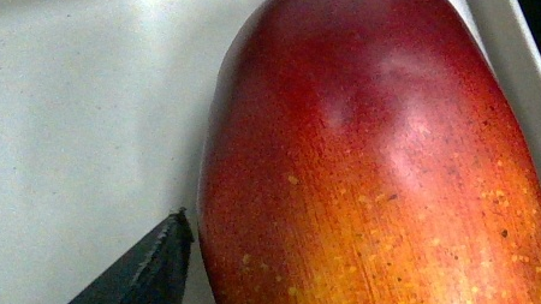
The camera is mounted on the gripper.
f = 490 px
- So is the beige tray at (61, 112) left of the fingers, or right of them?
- Looks like left.
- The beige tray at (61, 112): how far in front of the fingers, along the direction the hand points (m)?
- 0.034 m more.
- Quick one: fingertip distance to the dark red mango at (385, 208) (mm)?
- Distance is 31 mm.
